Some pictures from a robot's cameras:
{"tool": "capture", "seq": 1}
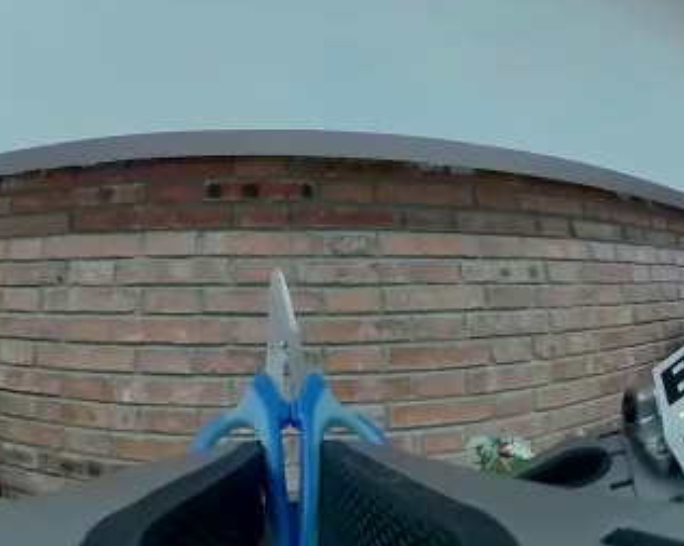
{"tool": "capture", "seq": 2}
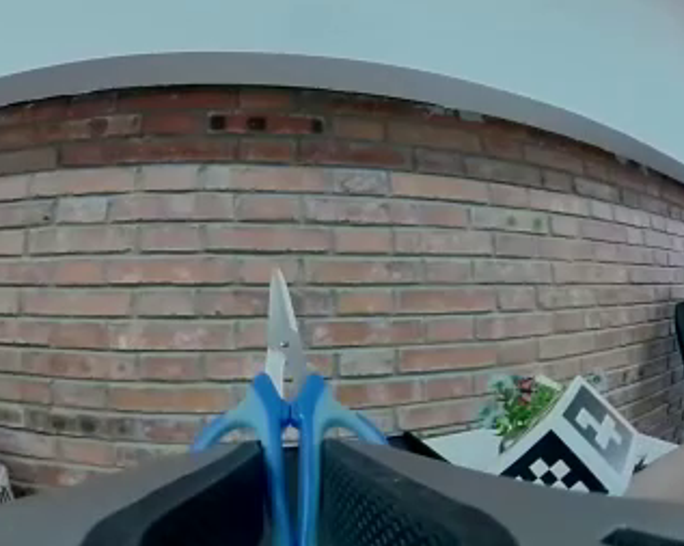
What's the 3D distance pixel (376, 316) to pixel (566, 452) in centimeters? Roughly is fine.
~48 cm.

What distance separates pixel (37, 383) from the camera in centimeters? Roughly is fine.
~46 cm.

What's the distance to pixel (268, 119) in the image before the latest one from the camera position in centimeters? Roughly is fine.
~54 cm.

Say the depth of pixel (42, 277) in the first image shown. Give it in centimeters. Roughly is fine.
~54 cm.

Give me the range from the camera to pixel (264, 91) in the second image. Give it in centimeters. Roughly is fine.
~61 cm.

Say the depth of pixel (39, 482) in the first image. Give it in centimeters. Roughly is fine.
~46 cm.

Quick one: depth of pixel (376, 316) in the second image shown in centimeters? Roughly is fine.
~64 cm.

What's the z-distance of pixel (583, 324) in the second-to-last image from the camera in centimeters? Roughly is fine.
~78 cm.

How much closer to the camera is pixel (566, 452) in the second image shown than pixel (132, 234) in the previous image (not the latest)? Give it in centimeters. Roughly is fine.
44 cm.

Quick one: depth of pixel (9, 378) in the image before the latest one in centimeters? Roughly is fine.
~48 cm.

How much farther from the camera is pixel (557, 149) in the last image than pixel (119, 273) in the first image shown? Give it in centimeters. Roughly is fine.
23 cm.

